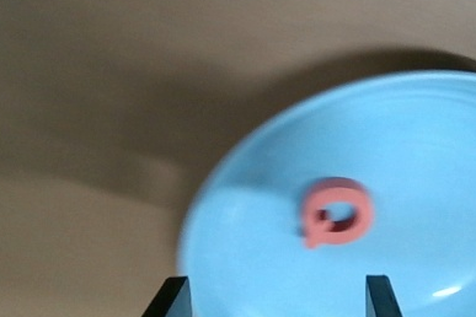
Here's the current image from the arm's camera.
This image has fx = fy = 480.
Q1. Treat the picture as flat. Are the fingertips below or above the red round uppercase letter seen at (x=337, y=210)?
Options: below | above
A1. below

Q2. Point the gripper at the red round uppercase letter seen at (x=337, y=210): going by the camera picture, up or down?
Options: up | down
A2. up

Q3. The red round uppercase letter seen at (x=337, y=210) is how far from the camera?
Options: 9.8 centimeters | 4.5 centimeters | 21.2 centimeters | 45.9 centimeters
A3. 21.2 centimeters

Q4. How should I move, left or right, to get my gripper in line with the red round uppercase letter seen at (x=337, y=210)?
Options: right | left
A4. right

